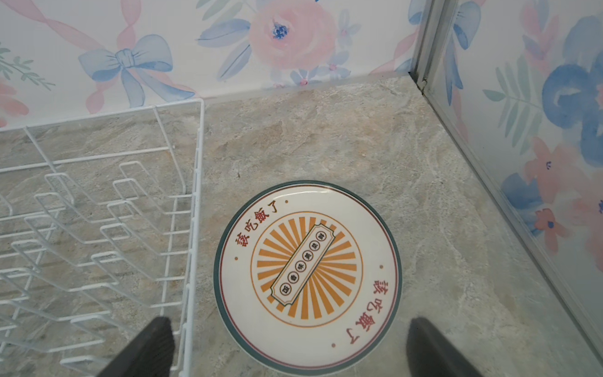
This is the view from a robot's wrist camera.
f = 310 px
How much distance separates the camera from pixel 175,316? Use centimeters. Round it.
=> Approx. 32 centimeters
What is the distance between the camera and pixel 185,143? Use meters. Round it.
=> Approx. 0.46 meters
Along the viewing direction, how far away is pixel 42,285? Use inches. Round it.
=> Approx. 14 inches
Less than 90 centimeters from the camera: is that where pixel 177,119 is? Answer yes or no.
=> Yes
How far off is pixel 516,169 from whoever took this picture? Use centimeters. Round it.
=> Approx. 41 centimeters
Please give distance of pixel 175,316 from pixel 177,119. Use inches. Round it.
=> Approx. 12 inches
